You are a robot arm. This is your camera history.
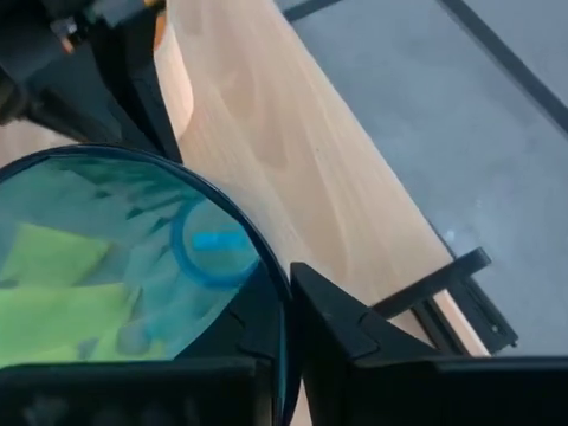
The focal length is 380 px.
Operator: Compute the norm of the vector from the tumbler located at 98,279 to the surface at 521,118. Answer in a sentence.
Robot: The surface at 521,118 lies at a distance from the tumbler located at 98,279 of about 159cm.
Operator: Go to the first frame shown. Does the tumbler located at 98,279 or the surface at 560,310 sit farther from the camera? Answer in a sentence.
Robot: Ranking the tumbler located at 98,279 and the surface at 560,310 by depth, the farther comes out as the surface at 560,310.
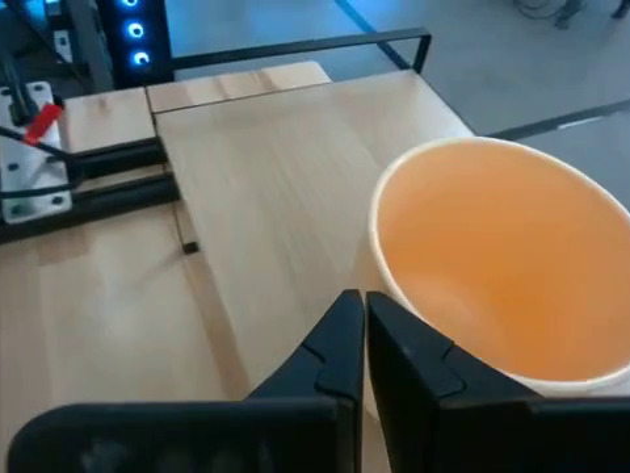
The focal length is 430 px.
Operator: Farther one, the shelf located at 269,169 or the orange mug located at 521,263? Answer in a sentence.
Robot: As for the shelf located at 269,169 and the orange mug located at 521,263, the farther away is the shelf.
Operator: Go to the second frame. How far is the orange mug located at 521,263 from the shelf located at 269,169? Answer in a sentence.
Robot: Measured in 3D, the distance from the orange mug located at 521,263 to the shelf located at 269,169 is 15cm.
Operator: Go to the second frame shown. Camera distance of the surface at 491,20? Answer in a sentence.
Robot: The distance from the camera to the surface at 491,20 is 247cm.
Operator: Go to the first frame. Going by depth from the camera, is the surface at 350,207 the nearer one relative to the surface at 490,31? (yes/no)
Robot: Yes
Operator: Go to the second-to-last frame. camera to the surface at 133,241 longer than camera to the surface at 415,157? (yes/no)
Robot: No
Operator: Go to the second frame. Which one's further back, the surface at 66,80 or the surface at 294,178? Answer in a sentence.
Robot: Checking the surface at 66,80 against the surface at 294,178, the farther from the camera turns out to be the surface at 66,80.
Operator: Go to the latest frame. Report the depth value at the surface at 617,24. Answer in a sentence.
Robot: The distance between the lens and the surface at 617,24 is 262cm.
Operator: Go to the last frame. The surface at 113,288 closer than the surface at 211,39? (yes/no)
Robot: Yes
